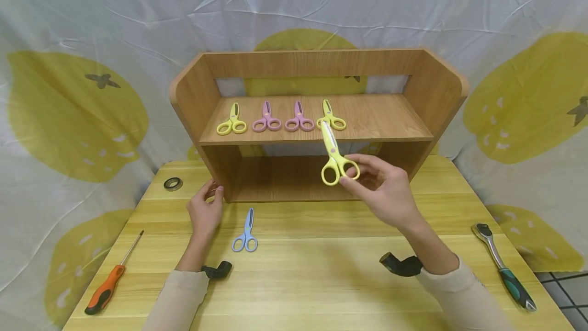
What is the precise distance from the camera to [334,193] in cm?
64.8

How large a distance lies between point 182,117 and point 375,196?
36.3 centimetres

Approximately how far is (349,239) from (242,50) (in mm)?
570

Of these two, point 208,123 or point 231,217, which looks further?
point 231,217

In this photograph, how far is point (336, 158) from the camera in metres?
0.364

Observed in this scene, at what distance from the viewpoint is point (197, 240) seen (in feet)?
1.512

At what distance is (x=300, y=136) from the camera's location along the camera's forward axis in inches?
17.67

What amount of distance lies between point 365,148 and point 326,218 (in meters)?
0.296

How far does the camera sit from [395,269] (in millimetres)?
361

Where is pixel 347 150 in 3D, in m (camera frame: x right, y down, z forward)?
(0.161, -0.057, 0.741)

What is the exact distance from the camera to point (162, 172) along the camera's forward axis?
0.728 metres

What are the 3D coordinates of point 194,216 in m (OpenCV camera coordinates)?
(-0.242, 0.128, 0.495)

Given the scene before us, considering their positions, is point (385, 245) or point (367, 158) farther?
point (385, 245)

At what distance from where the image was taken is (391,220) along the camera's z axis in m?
0.319

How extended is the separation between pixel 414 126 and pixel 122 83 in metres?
0.708

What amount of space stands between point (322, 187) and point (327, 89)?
31.0 cm

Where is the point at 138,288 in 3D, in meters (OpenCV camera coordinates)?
(-0.367, 0.310, 0.493)

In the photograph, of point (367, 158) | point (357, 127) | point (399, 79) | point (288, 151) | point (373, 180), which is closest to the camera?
point (367, 158)

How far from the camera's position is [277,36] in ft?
1.524

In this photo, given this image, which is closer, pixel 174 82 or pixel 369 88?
pixel 174 82

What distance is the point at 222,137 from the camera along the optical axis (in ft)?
1.465

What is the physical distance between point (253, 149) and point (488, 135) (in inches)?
28.29

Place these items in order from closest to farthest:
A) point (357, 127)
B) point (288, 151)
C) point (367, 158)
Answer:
point (367, 158) → point (357, 127) → point (288, 151)
